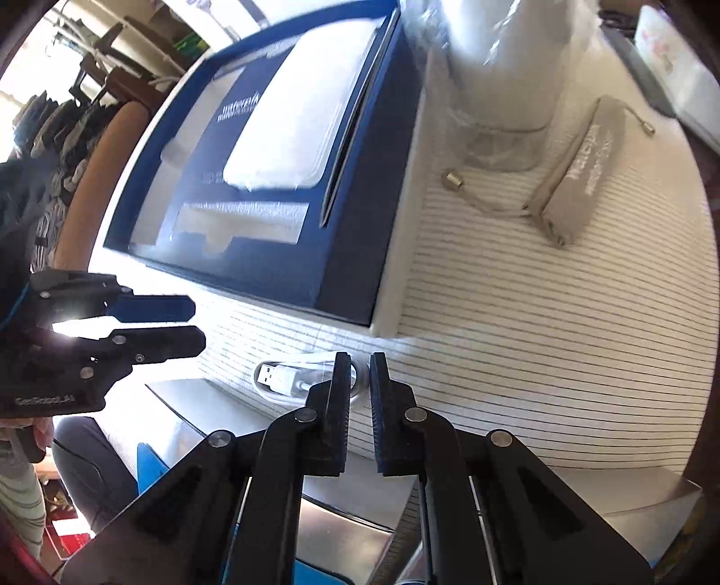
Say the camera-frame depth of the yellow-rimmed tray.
Not in view

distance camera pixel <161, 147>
15.4 cm

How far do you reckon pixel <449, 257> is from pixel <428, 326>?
3.6 cm

